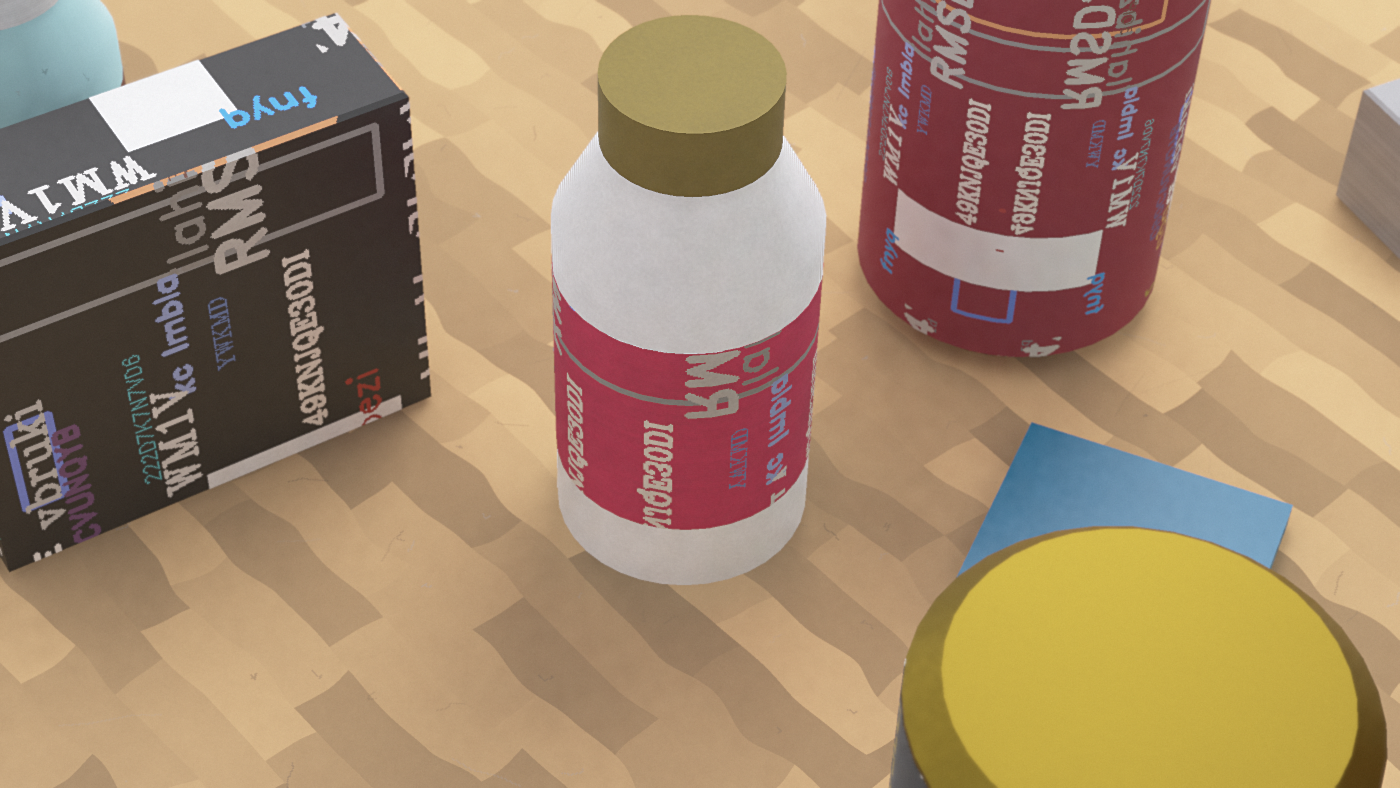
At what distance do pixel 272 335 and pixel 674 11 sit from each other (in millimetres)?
159

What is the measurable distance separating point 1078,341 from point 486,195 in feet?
0.42

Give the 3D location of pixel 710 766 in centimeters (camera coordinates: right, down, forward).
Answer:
(0.2, 6.3, 43.8)

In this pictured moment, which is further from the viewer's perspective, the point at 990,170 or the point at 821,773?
the point at 990,170

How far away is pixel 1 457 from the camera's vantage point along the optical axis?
1.460 feet

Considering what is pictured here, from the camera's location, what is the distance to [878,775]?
43.8 cm

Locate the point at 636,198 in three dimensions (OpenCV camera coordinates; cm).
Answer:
(-1.0, -3.1, 41.4)

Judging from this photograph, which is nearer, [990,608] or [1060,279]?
[990,608]

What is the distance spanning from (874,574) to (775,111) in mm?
100

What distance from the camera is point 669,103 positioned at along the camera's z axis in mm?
407

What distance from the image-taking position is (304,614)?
0.46m

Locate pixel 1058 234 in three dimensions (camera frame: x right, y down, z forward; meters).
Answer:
(0.066, -0.029, 0.478)

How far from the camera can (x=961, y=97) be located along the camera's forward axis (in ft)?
1.51

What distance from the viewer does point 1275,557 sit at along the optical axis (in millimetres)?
474

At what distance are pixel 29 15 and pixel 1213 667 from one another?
26.1 centimetres

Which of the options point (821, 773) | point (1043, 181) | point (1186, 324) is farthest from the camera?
point (1186, 324)

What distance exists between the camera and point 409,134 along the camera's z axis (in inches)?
17.71

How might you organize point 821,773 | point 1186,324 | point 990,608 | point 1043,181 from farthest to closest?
1. point 1186,324
2. point 1043,181
3. point 821,773
4. point 990,608

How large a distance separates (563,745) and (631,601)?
34mm

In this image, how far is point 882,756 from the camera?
1.445 feet

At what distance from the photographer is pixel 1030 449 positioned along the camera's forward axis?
484 millimetres

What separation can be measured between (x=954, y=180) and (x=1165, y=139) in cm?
3.9
